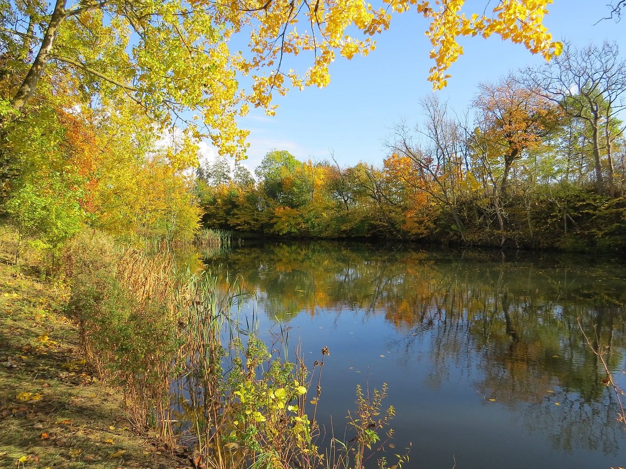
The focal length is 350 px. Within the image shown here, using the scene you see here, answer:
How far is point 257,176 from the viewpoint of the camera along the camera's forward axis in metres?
47.4

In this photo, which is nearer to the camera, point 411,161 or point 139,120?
point 139,120

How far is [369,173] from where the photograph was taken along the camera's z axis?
2977 centimetres

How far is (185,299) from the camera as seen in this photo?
457 cm

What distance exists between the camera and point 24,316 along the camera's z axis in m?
5.02

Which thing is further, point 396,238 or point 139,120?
point 396,238

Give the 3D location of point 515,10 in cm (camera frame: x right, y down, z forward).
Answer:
(151, -166, 262)

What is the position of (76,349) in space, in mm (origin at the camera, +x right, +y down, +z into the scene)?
(-2963, 1440, 4402)

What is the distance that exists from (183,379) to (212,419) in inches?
58.4

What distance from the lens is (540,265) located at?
14297 mm

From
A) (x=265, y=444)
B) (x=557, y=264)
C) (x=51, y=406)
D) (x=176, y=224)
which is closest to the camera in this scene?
(x=265, y=444)

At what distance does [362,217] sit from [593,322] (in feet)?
76.5

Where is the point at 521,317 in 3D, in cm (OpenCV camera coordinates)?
(448, 179, 757)

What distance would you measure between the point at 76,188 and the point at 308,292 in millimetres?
6287

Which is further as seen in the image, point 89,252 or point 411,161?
point 411,161

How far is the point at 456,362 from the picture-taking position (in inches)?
214

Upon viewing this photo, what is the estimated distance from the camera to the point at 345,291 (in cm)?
1068

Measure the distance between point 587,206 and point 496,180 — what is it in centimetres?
491

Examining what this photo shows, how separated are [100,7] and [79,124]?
4063 mm

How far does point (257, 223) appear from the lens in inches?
1503

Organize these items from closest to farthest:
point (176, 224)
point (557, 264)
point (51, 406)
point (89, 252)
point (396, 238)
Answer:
point (51, 406), point (89, 252), point (557, 264), point (176, 224), point (396, 238)

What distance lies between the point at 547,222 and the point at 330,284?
45.9 ft

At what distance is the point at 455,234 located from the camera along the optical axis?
23.4m
